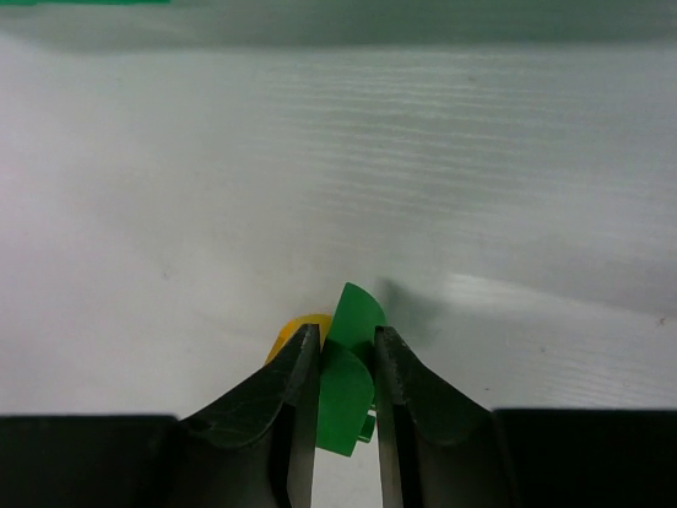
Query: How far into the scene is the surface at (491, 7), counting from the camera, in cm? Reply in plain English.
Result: Depth: 13.0 cm.
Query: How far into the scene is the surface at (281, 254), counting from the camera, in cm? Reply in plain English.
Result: Depth: 19.8 cm.
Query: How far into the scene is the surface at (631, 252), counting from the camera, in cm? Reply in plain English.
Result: Depth: 13.7 cm.
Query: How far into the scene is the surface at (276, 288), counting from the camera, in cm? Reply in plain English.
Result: Depth: 20.7 cm.
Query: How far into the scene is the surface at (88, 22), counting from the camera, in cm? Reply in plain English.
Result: Depth: 19.6 cm.
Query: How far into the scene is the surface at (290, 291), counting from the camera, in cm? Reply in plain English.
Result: Depth: 20.4 cm.
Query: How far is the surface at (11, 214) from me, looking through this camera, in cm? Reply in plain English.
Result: 27.9 cm or so.
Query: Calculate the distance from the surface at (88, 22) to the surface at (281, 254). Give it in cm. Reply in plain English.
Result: Around 12.1 cm.
